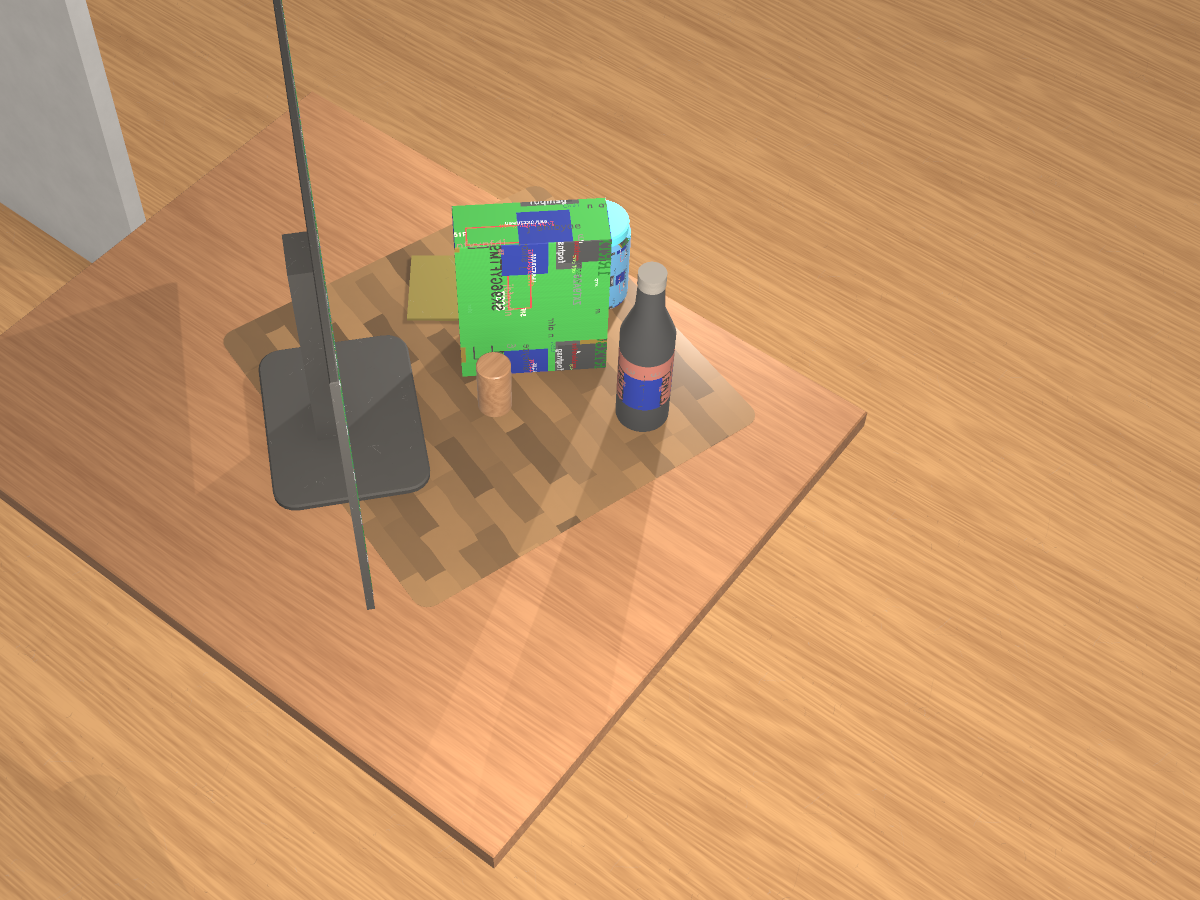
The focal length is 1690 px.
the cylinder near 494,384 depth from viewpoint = 1.84m
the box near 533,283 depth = 1.81m
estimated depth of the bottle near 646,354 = 1.77m
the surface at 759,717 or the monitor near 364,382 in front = The monitor near 364,382
